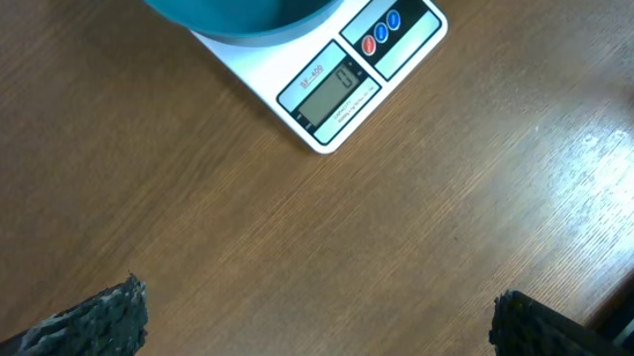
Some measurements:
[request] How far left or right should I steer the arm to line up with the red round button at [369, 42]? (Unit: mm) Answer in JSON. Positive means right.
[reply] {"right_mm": 35}
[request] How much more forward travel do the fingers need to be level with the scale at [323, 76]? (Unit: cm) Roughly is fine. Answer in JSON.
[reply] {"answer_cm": 23}
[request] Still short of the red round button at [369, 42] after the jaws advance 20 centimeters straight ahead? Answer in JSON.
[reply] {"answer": true}
